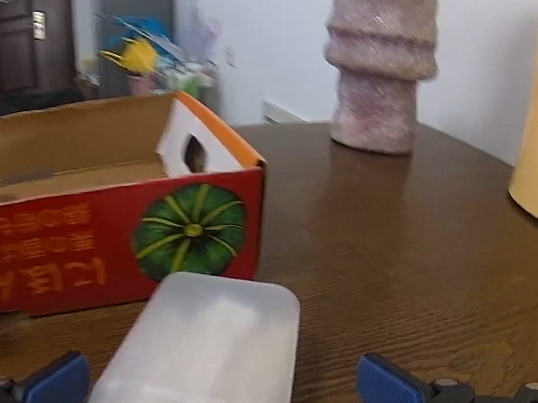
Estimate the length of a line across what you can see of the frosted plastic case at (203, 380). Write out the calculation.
True size ≈ 6.4 cm
Endpoints: (105, 368), (292, 392)
Size in the image = √((292 - 105)² + (392 - 368)²) = 189 px
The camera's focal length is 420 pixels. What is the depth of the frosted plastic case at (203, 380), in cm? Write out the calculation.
Distance = focal length × true size / size in the image = 420 × 6.4 / 189 = 14.2 cm
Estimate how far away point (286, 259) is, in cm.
26.7
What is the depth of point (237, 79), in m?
1.65
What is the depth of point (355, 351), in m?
0.20
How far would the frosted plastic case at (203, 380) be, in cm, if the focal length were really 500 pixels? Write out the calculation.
Distance = focal length × true size / size in the image = 500 × 6.4 / 189 = 16.9 cm
